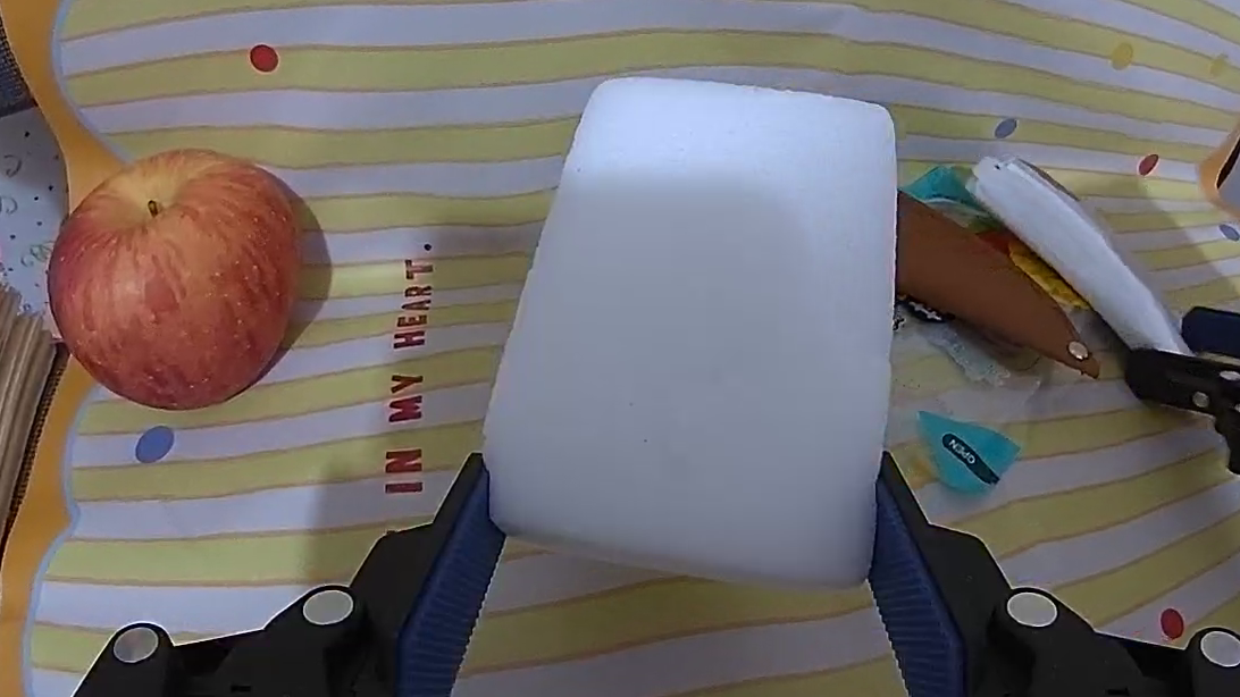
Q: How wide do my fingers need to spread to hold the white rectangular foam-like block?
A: 6 centimeters
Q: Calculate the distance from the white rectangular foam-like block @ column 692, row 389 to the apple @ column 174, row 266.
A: 13 centimeters
